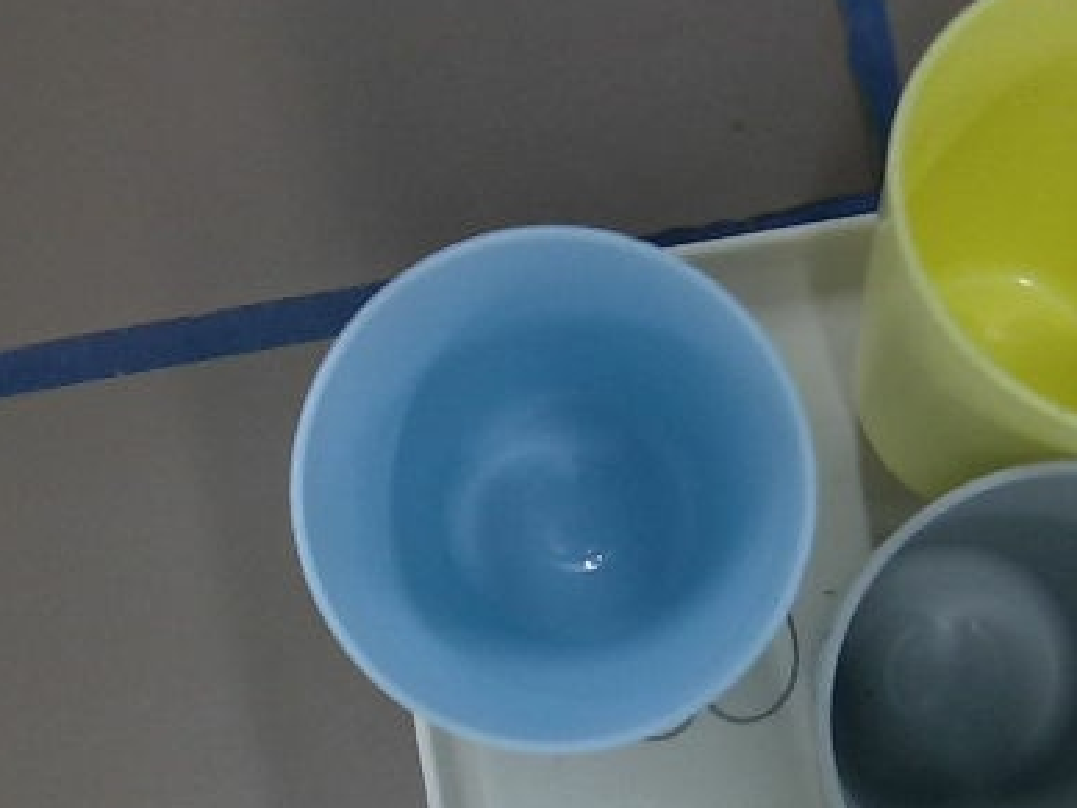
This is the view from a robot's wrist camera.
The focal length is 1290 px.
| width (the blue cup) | 3in |
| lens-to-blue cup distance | 10in |
